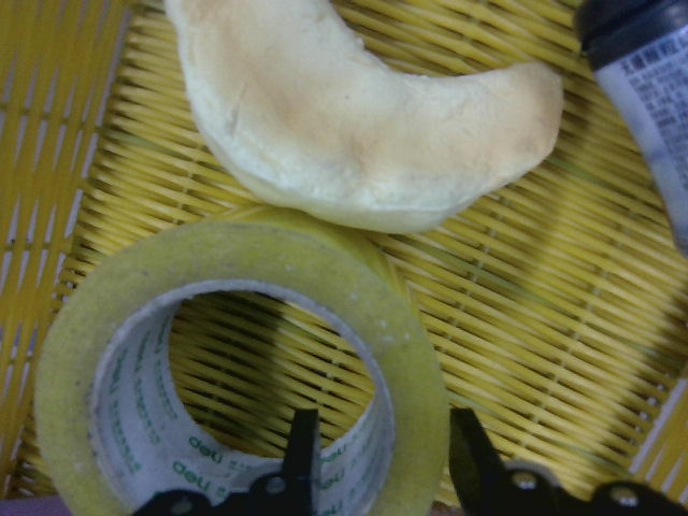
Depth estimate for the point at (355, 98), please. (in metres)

0.127 metres.

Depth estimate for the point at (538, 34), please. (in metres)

0.154 metres.

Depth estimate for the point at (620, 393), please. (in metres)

0.173 metres.

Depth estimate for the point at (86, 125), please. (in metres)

0.165 metres.

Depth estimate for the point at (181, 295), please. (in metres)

0.127 metres.

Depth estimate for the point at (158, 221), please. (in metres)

0.174 metres.

